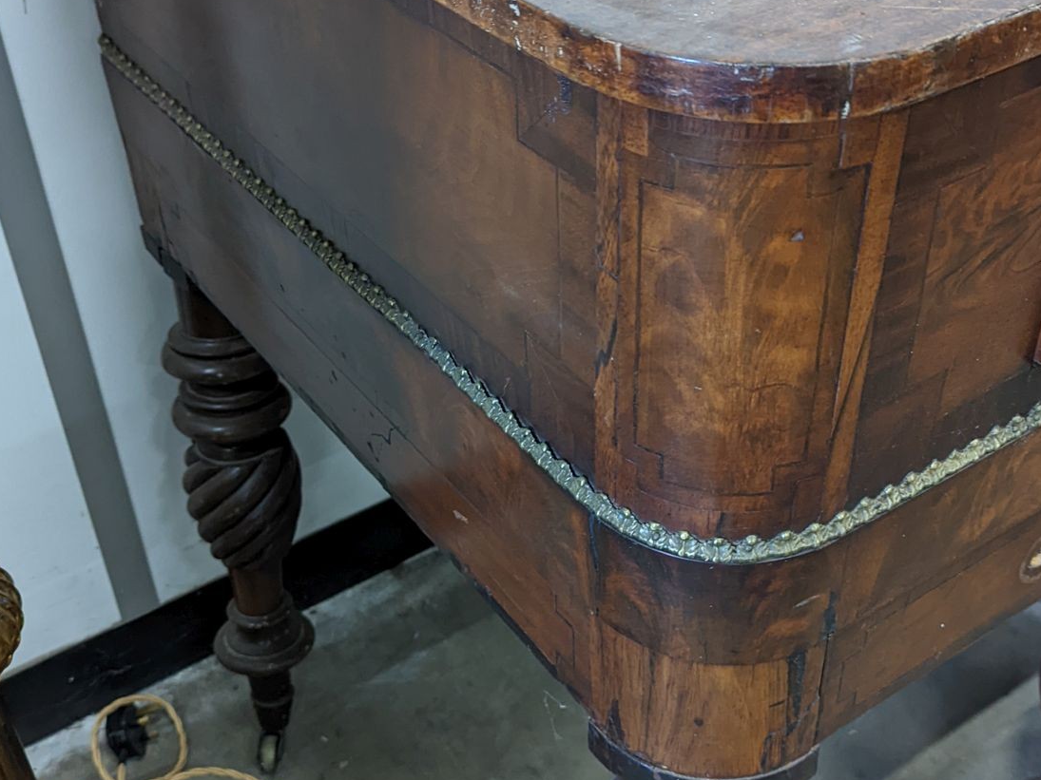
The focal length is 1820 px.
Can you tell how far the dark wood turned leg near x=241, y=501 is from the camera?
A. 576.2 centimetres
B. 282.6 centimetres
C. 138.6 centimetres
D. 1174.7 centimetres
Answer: C
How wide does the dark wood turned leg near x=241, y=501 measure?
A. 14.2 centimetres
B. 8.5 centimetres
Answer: B
